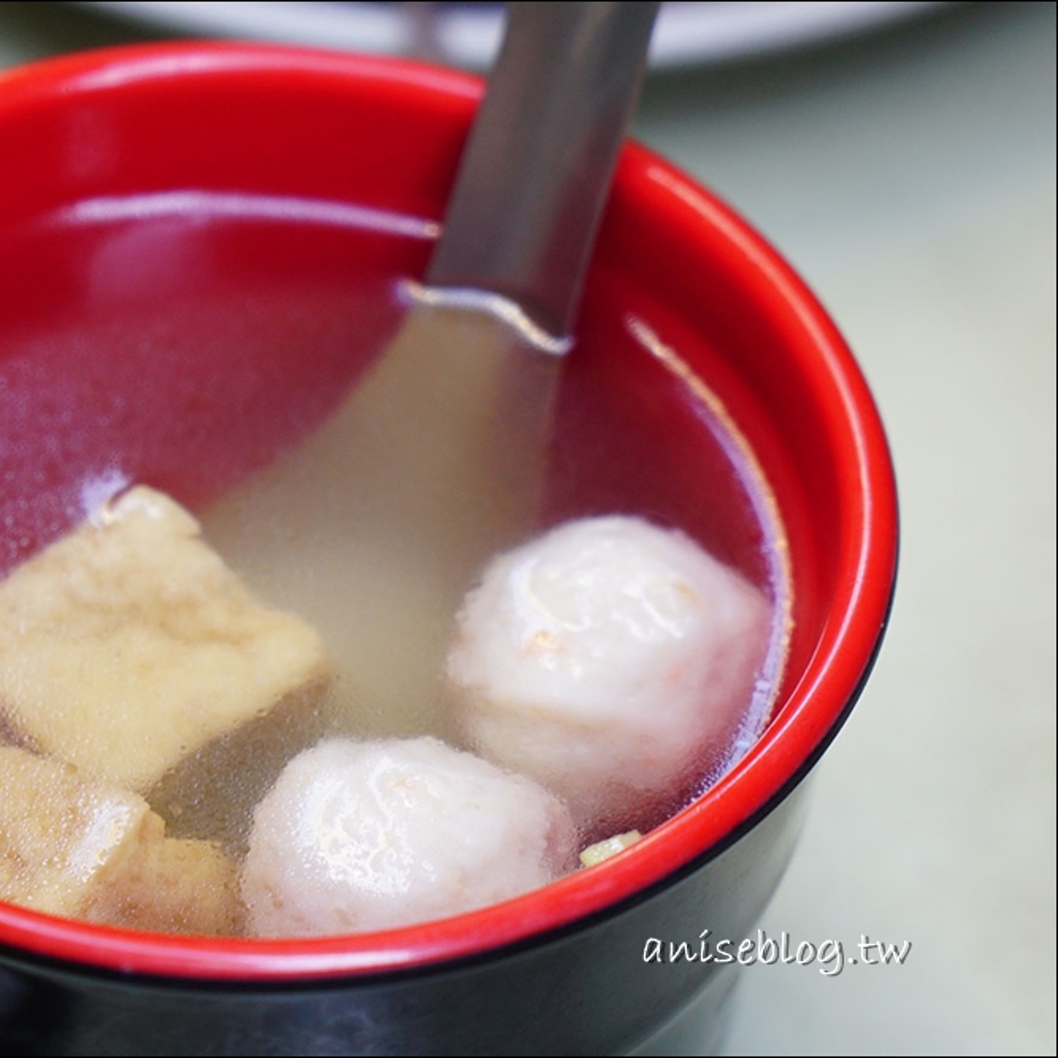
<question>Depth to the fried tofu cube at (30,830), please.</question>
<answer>206 mm</answer>
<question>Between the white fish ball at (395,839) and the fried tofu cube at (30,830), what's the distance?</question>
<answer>29 mm</answer>
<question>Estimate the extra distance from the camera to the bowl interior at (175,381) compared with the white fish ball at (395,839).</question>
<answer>45 mm</answer>
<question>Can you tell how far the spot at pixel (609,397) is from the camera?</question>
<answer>248 mm</answer>
